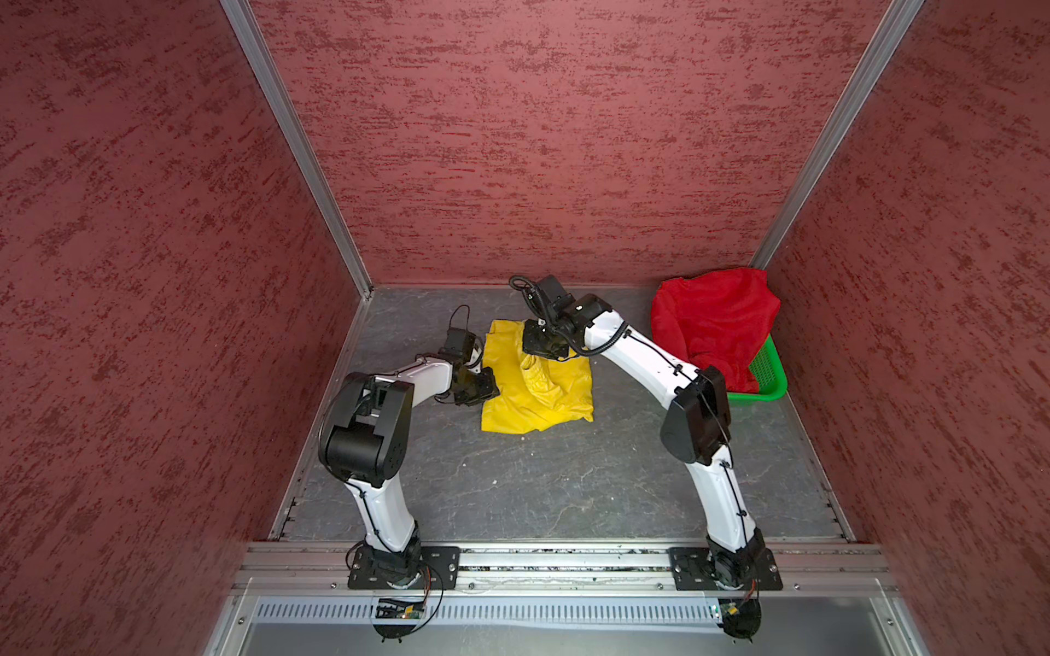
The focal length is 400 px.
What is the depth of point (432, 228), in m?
1.10
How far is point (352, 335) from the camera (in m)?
1.18
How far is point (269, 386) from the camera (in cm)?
83.6
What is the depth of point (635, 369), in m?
0.62
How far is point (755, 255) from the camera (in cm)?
117.3
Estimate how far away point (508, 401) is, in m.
0.96
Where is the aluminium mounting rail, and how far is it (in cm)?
(808, 567), 77.0 cm
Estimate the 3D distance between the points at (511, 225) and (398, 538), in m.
0.79
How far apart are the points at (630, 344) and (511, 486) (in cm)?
45.0
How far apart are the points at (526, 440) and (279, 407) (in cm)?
54.7
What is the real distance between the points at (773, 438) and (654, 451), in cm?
29.1
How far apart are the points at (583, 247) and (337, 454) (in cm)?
85.0
